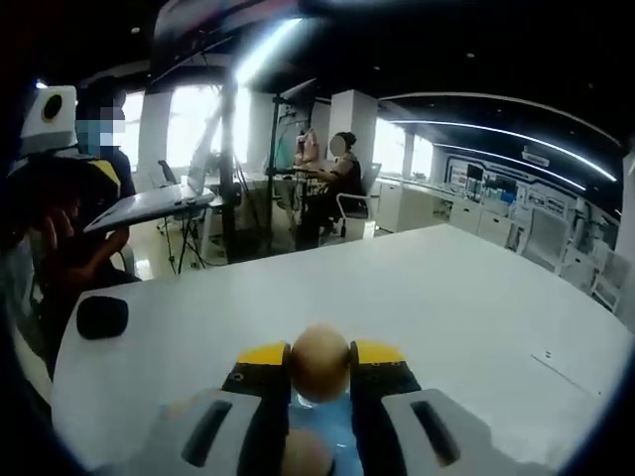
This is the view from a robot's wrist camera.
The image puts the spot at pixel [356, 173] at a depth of one hundred eighty centimetres.
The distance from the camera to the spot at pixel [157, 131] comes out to two hundred sixty-five centimetres.
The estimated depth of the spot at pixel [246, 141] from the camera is three hundred seventy centimetres.
